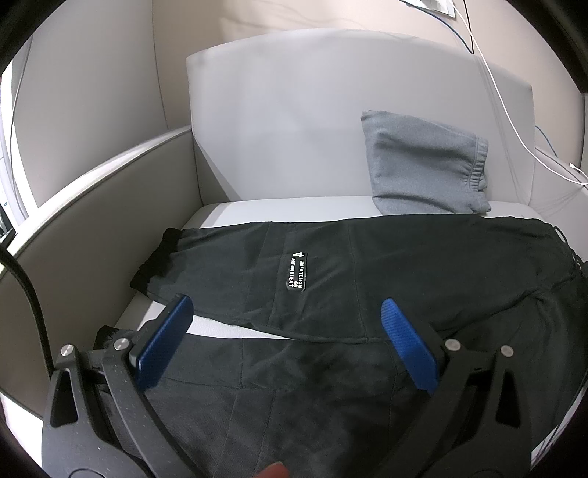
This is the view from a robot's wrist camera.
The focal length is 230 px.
I need to know which is nearer the camera, the spot at pixel 287,85 or the spot at pixel 192,353. Tell me briefly. Going with the spot at pixel 192,353.
The spot at pixel 281,343 is it farther from camera than the spot at pixel 246,71? (yes/no) no
delta depth the spot at pixel 241,178 vs the spot at pixel 447,133? Measure in metres. Tell me briefly. 0.205 metres.
Depth to the spot at pixel 334,85, please. Measure in metres. Tell me briefly. Somewhere near 0.410 metres.
How far is the spot at pixel 287,85 away from the spot at pixel 447,133? Measure in metres. Tell me briefly. ~0.372 metres
